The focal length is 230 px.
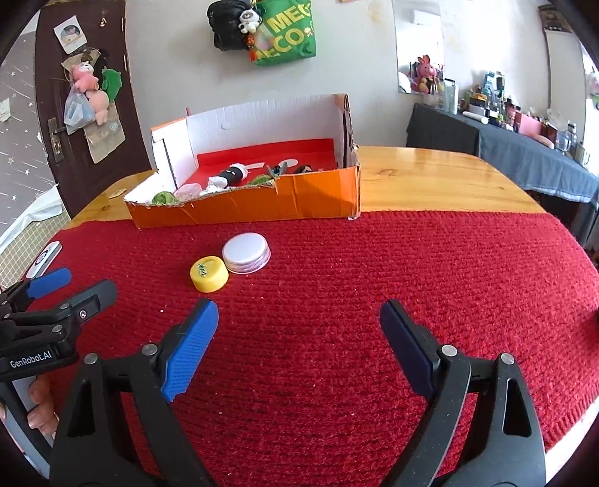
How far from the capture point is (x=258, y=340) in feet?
0.429

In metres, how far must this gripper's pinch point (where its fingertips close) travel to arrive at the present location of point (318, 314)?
0.021

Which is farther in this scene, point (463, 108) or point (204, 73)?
point (204, 73)

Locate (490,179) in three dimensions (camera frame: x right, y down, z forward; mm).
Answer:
(348, -107, 299)

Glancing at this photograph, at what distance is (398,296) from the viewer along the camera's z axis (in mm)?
144

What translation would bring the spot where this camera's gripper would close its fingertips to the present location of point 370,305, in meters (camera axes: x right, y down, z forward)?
(0.046, 0.007, 0.012)

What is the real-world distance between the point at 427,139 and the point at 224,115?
960 millimetres

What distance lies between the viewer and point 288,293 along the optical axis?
0.520 ft

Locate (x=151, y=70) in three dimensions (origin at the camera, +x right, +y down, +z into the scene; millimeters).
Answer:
(-991, -1138, 1012)

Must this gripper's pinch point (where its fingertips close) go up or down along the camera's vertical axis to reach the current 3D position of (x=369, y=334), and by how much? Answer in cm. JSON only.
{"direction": "down", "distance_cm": 2.1}

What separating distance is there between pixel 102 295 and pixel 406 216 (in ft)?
0.883

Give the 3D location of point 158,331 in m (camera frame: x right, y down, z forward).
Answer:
(-0.101, 0.067, 0.135)

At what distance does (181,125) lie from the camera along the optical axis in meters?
0.340

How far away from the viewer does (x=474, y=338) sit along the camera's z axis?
10.5cm

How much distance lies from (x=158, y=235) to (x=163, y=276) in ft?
0.260

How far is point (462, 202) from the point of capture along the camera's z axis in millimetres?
240

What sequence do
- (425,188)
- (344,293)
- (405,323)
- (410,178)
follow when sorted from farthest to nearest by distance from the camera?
(410,178) → (425,188) → (344,293) → (405,323)

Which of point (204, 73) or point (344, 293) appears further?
point (204, 73)

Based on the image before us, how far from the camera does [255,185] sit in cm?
18.6

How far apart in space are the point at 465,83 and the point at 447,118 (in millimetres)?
608

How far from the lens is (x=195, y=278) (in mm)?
161

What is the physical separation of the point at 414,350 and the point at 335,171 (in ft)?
0.503

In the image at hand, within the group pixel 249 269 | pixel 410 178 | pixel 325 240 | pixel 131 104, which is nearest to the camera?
pixel 249 269

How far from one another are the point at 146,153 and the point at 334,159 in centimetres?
170.0

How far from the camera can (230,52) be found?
0.961 meters

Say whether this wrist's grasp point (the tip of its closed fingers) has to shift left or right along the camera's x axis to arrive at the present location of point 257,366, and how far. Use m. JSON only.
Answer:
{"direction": "left", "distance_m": 0.024}

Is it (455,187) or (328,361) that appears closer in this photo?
(328,361)
